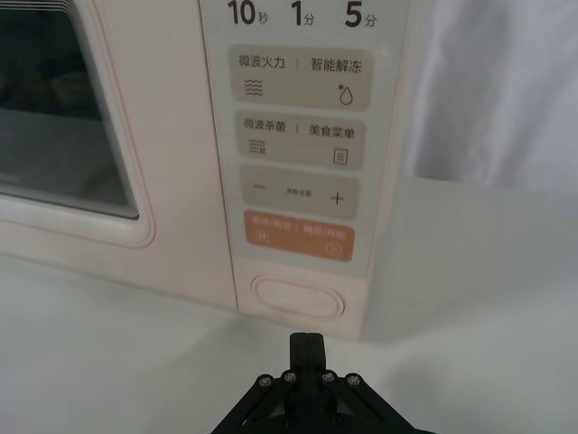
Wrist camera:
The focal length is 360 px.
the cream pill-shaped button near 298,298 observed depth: 21 cm
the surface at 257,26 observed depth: 14 cm
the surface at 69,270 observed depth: 29 cm
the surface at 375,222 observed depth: 17 cm
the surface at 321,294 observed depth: 21 cm
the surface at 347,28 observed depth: 13 cm
